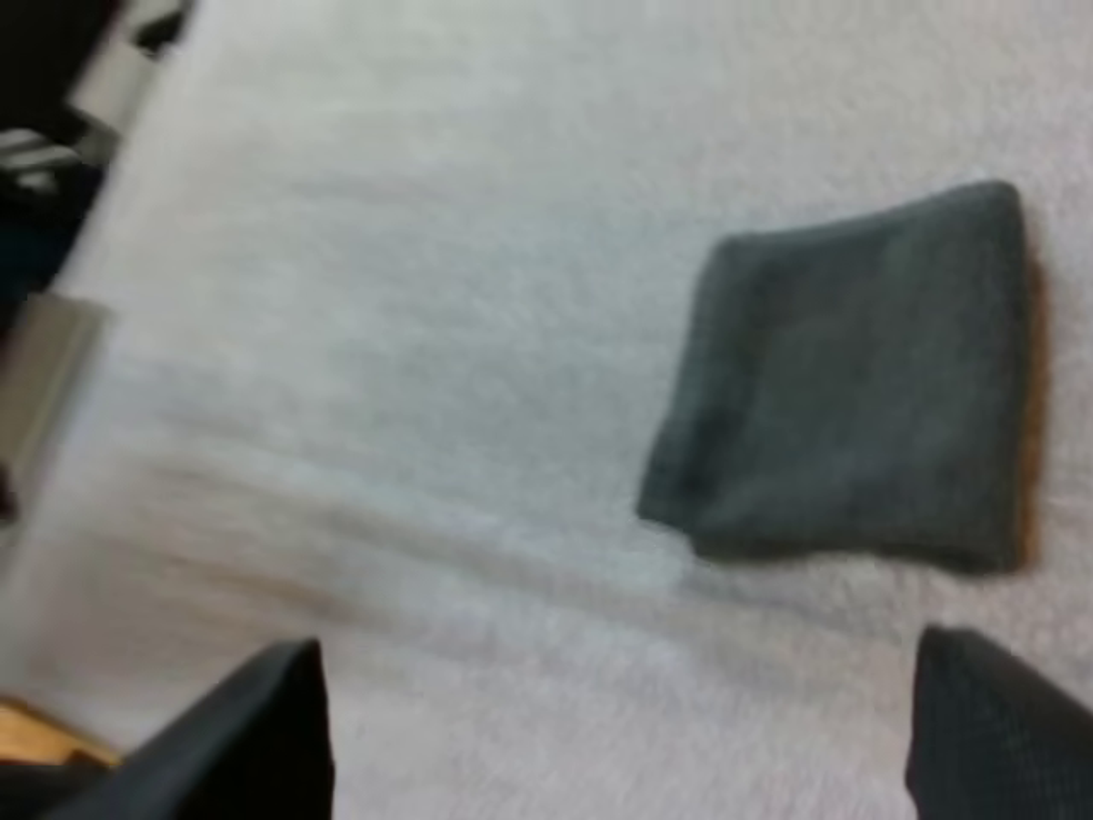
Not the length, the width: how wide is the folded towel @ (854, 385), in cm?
The estimated width of the folded towel @ (854, 385) is 14.9 centimeters.
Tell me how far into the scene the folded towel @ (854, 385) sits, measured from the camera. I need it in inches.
The range from the camera to the folded towel @ (854, 385) is 17.5 inches.
